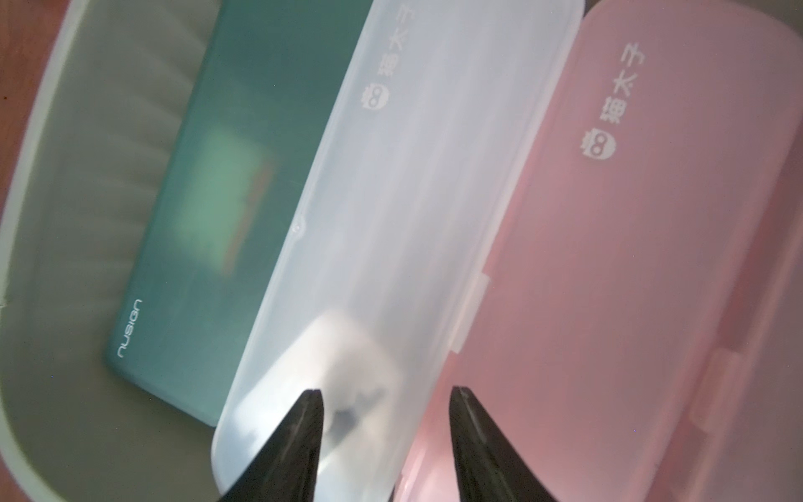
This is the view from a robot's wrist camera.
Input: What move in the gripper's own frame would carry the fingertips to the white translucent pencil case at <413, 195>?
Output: 0.3 inches to the right; 2.2 inches up; 1.9 inches forward
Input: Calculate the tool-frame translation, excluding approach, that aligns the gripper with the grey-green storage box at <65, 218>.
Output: 5.7 inches to the left; 1.7 inches up
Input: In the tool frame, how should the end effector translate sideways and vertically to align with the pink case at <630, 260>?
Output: 3.3 inches to the right; 1.5 inches up
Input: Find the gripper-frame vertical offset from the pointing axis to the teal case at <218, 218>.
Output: 1.7 inches up
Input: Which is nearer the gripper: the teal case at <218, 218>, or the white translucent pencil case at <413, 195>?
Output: the white translucent pencil case
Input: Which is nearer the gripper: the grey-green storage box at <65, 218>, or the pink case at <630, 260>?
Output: the pink case
